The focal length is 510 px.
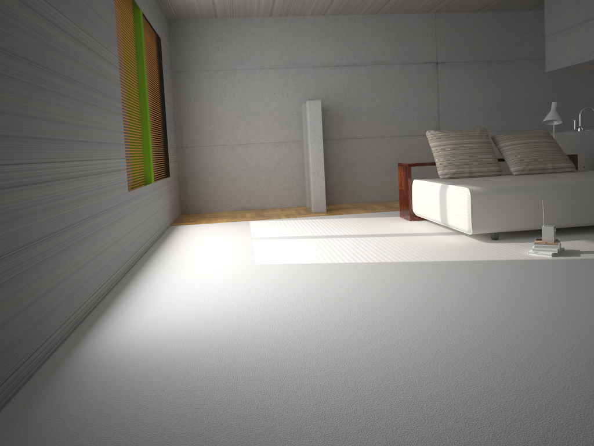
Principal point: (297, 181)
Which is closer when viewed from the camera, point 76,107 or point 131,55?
point 76,107

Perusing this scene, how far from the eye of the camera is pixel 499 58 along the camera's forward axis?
8876 mm

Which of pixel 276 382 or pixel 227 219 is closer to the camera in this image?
pixel 276 382

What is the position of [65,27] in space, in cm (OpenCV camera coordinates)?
(-139, -92, 307)

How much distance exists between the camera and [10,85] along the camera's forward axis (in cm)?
228

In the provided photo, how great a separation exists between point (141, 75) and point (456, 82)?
5475 millimetres

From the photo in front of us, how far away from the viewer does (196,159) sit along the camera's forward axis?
8.39 m

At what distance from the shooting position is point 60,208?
9.20 feet

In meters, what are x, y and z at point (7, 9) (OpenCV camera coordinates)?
(-1.29, -0.77, 2.28)

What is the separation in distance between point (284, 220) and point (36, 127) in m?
4.70

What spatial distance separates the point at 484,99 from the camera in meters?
8.89

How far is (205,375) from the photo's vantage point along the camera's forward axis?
2.24 m

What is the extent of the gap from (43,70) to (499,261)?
344cm

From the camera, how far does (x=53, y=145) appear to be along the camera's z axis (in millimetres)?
2753

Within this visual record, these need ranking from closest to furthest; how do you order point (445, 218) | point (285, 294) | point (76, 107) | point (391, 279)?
1. point (76, 107)
2. point (285, 294)
3. point (391, 279)
4. point (445, 218)

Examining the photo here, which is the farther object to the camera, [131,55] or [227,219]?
[227,219]

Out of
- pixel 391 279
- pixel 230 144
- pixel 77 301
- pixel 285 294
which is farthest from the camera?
pixel 230 144

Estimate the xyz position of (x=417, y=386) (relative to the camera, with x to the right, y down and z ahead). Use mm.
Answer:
(482, 814, 2044)

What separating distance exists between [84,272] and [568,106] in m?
8.70

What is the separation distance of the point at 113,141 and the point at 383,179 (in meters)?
5.53

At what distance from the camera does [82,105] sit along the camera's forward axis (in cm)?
333

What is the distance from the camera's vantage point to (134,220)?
4.71 metres

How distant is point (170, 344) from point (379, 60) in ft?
22.8
